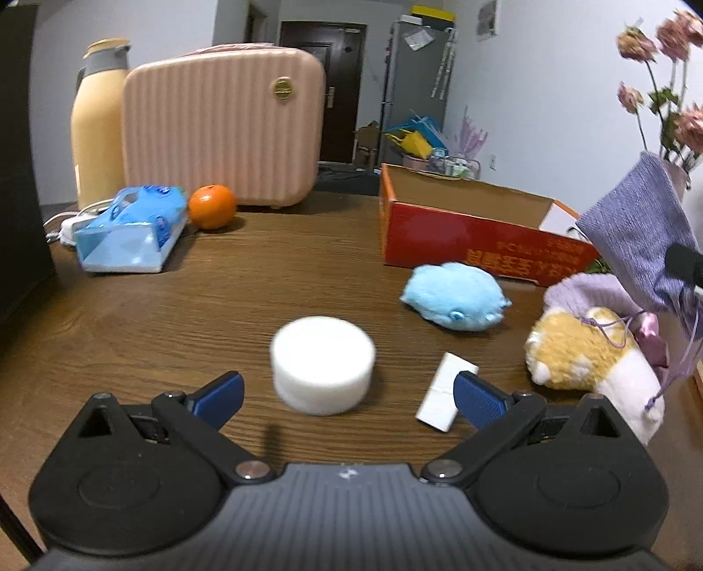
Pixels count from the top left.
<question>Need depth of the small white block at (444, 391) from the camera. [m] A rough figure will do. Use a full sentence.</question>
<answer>Seen from the camera, the small white block at (444, 391) lies at a depth of 0.18 m.</answer>
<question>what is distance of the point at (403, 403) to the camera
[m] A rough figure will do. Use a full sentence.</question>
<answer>The point at (403, 403) lies at roughly 0.20 m from the camera.</answer>
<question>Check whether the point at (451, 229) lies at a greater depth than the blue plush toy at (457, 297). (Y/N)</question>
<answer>Y</answer>
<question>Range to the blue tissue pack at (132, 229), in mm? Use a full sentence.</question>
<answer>The camera is separated from the blue tissue pack at (132, 229) by 260 mm.</answer>
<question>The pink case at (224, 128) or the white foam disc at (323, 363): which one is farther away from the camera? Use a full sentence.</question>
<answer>Of the pink case at (224, 128) and the white foam disc at (323, 363), the camera is farther from the pink case.</answer>
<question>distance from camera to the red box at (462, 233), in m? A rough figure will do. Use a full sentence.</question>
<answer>The camera is separated from the red box at (462, 233) by 0.32 m.</answer>
